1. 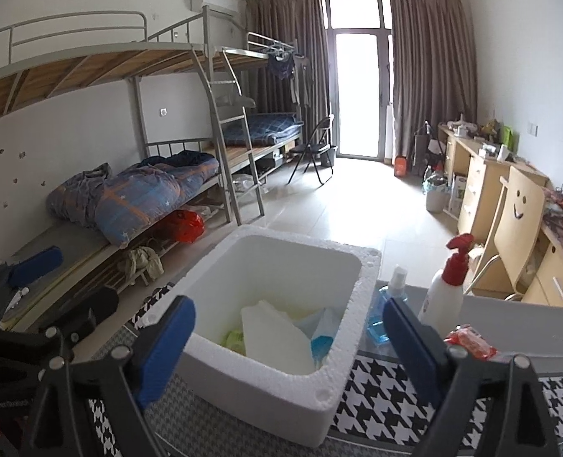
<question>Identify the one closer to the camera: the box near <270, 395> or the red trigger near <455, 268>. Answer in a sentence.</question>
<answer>The nearer to the camera, of the box near <270, 395> and the red trigger near <455, 268>, is the box.</answer>
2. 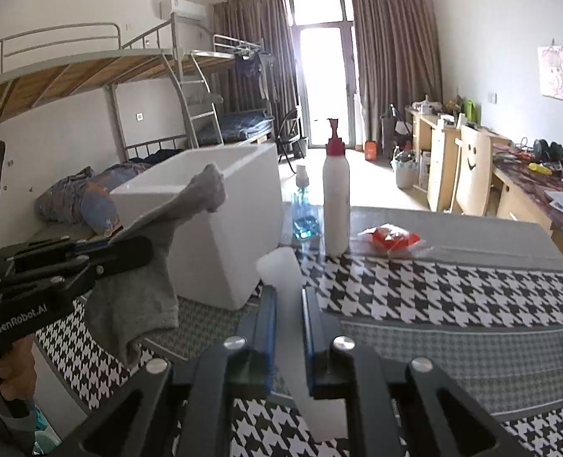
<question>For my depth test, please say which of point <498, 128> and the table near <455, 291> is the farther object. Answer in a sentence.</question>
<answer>Out of point <498, 128> and the table near <455, 291>, the one further from the camera is point <498, 128>.</answer>
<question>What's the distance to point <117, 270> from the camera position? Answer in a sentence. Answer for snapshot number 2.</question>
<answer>The distance between the lens and point <117, 270> is 12.5 cm.</answer>
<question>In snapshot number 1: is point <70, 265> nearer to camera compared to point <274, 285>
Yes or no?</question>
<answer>no</answer>
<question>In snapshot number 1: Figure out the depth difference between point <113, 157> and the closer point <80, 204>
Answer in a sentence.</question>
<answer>Subtracting the depth of point <80, 204> from that of point <113, 157> gives 60.4 cm.</answer>
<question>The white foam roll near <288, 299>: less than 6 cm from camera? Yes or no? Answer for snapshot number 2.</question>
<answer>no</answer>
